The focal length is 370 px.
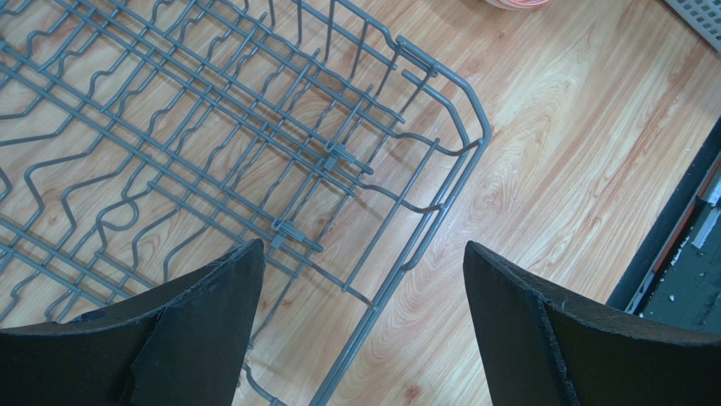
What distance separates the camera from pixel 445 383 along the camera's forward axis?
339 millimetres

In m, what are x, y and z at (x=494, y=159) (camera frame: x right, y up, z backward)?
(0.131, 0.047, -0.373)

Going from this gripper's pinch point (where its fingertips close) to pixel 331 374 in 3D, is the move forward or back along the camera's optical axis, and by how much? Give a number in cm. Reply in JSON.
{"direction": "forward", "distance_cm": 11.4}

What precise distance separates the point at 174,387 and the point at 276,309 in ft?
0.82

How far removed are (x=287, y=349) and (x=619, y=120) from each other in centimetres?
42.4

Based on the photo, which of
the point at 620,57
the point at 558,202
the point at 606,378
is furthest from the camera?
the point at 620,57

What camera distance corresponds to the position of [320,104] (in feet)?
1.14

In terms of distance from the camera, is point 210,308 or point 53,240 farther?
point 53,240

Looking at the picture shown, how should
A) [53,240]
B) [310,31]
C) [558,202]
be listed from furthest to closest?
[558,202] > [310,31] > [53,240]

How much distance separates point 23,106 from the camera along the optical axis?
0.995ft

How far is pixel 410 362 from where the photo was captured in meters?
0.34

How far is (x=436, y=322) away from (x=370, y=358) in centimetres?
7.0

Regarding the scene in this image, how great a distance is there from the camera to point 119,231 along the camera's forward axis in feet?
1.00

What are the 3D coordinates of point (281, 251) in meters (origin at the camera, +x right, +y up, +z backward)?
(-0.075, -0.040, -0.326)

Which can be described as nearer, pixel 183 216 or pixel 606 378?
pixel 606 378

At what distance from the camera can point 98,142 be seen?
31.0 cm

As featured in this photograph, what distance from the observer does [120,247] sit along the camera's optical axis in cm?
30.4

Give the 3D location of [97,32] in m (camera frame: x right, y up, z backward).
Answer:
(-0.235, 0.152, -0.317)

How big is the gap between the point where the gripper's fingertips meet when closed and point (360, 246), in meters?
0.19

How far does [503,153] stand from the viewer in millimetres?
375

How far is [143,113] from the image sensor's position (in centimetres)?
31.9

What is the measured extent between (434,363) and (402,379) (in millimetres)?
33

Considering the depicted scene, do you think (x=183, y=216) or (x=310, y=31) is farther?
(x=310, y=31)

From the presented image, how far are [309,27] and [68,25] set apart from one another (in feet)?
0.69

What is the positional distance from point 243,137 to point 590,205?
0.36 m

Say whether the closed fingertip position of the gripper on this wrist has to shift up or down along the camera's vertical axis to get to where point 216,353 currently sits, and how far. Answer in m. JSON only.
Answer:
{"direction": "down", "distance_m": 0.022}

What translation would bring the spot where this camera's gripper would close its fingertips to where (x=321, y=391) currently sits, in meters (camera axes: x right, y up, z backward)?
(-0.031, -0.115, -0.114)
